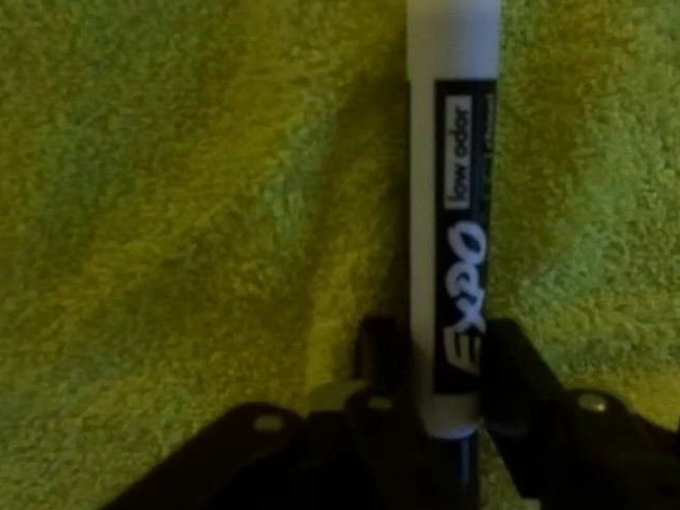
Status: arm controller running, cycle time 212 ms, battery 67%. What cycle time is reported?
212 ms

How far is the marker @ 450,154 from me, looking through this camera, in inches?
5.9

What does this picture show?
A white and black Expo marker is between the dark fingers of a gripper, in front of a yellow-green fuzzy cloth.

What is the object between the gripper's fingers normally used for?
Writing on whiteboards

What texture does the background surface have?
It has a soft, fuzzy texture like a terry towel.

